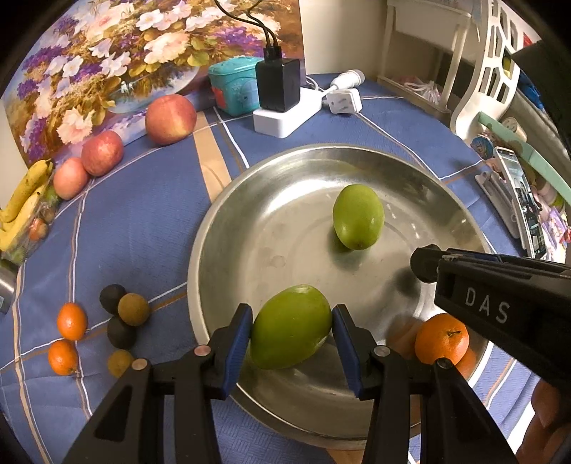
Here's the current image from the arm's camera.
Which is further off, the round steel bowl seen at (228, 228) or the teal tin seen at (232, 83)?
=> Looks like the teal tin.
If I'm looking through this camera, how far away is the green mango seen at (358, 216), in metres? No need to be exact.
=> Roughly 0.14 m.
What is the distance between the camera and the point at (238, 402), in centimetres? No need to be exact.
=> I'd estimate 9 cm.
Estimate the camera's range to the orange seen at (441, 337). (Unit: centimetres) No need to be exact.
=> The camera is 10 cm from the orange seen at (441, 337).
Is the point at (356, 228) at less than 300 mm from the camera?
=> Yes.
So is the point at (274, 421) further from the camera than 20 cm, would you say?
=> No.
